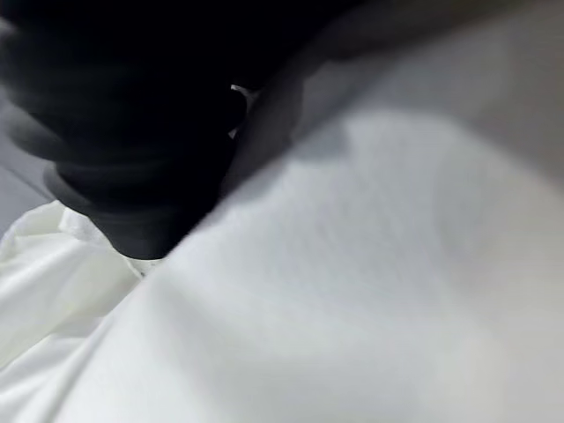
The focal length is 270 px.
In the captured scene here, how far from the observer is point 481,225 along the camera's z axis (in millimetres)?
100

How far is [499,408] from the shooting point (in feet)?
0.200

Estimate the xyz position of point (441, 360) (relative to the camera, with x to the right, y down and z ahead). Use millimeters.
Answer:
(52, 44, 83)

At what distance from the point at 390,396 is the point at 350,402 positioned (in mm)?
13

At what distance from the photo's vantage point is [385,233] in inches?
4.35

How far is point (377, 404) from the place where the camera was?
0.081 m

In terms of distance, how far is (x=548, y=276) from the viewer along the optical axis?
86 millimetres

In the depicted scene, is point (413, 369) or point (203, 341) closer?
point (413, 369)

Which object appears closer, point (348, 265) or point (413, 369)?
point (413, 369)

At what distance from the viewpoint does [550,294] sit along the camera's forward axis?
8.4 centimetres

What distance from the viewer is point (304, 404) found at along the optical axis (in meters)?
0.090

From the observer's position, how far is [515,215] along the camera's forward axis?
0.096 m

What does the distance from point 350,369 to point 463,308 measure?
0.045m

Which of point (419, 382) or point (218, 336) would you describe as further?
point (218, 336)

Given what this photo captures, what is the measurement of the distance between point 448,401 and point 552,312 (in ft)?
0.153

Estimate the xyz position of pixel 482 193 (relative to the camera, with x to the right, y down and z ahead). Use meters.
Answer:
(0.080, -0.011, 0.102)

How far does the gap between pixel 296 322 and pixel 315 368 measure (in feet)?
0.059

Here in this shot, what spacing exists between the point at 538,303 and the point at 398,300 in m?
0.041

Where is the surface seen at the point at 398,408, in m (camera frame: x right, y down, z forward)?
(0.035, 0.054, 0.076)

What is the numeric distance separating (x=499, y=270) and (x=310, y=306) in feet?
0.227

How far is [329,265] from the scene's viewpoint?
0.368 feet
